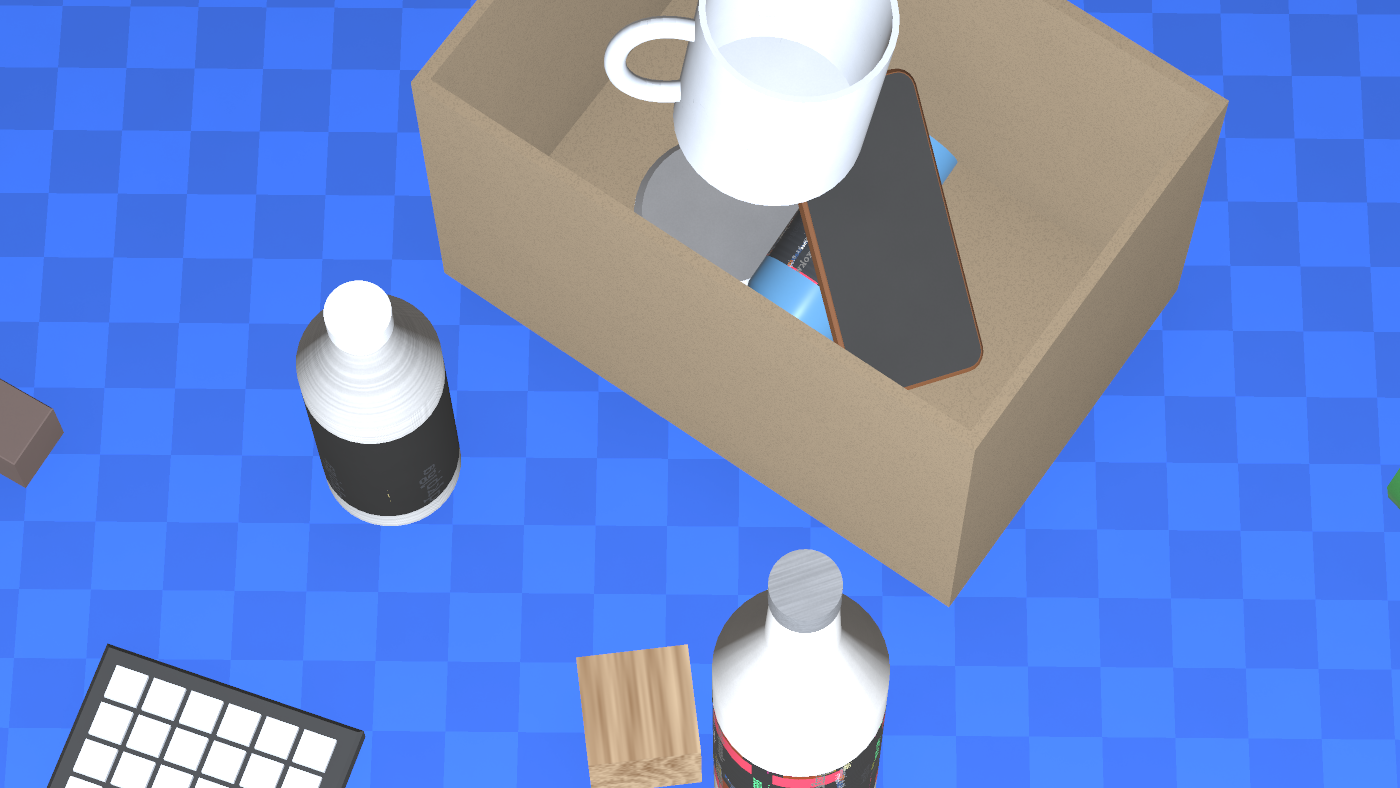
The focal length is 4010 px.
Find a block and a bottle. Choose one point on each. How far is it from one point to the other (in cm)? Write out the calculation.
Block: pixel (640, 718), depth ≈ 184.0 cm
Bottle: pixel (379, 405), depth ≈ 179.4 cm
Gap across the image ≈ 18.5 cm
Depth gap = 184.0 − 179.4 = 4.6 cm
Total distance = √(gap across the image² + depth gap²) = √(18.5² + 4.6²) = 19.1 cm
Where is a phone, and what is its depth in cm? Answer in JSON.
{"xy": [894, 252], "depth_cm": 185.5}
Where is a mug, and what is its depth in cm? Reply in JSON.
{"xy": [754, 120], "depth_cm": 174.6}
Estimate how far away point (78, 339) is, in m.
1.965
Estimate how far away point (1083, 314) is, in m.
1.752
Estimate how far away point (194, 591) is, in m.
1.918
